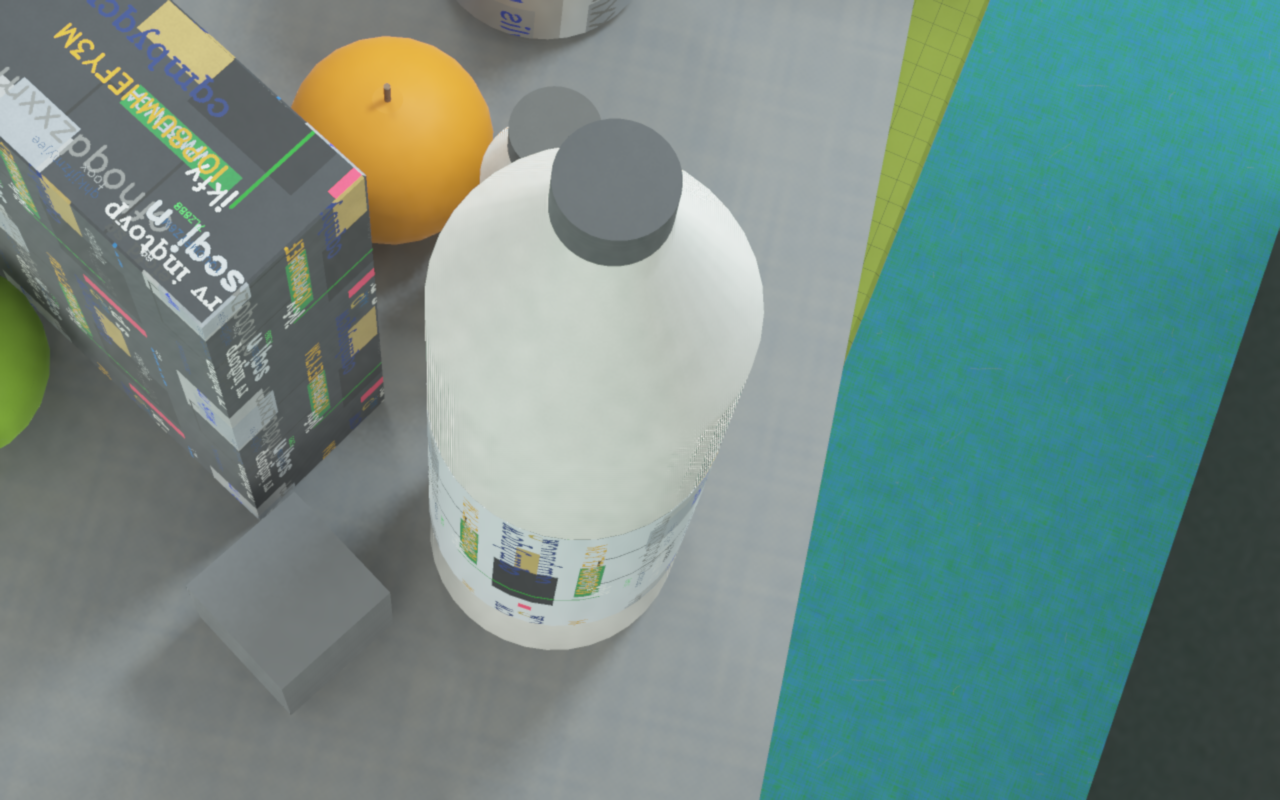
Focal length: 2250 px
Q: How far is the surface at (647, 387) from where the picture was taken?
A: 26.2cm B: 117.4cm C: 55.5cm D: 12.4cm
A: C
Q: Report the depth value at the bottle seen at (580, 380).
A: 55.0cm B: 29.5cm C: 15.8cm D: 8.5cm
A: A
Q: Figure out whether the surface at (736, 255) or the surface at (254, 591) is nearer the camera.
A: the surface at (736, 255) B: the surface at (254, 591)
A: A
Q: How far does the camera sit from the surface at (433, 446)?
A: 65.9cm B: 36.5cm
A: A
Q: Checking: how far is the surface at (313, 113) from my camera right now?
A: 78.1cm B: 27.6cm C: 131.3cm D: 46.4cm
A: A
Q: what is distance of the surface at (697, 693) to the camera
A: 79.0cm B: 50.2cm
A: A
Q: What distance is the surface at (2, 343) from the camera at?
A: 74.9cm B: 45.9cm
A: A
